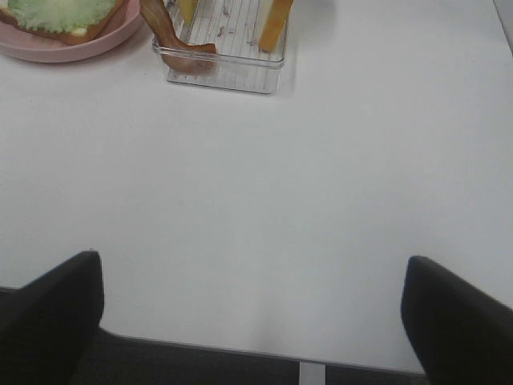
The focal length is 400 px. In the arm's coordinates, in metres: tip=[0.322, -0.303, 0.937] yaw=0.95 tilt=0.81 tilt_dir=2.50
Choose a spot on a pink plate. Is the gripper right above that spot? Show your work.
Pink plate: pixel (18, 44)
Where the gripper would land: (245, 334)
Gap right in the picture: about -0.245 m
Gap up in the picture: about 0.294 m
Picture right, in the arm's axes = (cos(yaw), sin(yaw)) = (cos(0.95), sin(0.95)) = (0.582, 0.813)
Picture up, in the arm's axes = (-sin(yaw), cos(yaw)) = (-0.813, 0.582)
Move = gap right * picture right + gap up * picture up = -0.245 * (0.582, 0.813) + 0.294 * (-0.813, 0.582) = (-0.382, -0.028) m
Goal = tip + move = (0.322, -0.303) + (-0.382, -0.028) = (-0.060, -0.331) m
Length of the move = sqrt((-0.382)^2 + (-0.028)^2) = 0.383 m
Lined up (within 0.02 m)? 0.383 >= 0.02, so no
